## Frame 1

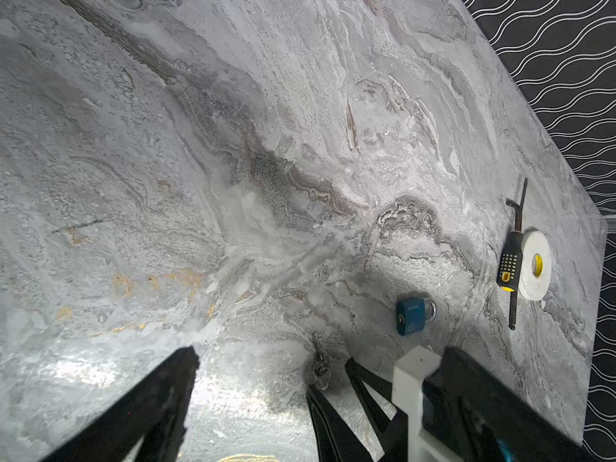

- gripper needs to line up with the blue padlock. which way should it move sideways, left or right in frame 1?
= right
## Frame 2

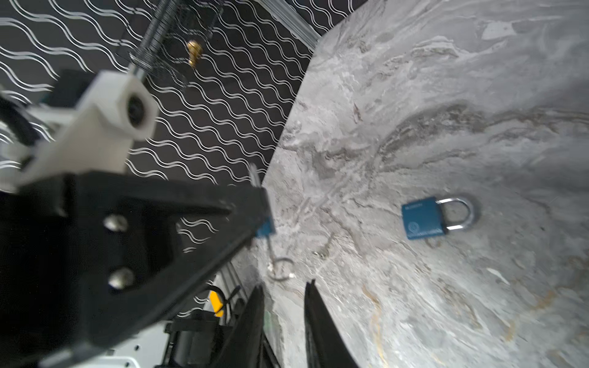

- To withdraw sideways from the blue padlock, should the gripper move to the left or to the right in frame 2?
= left
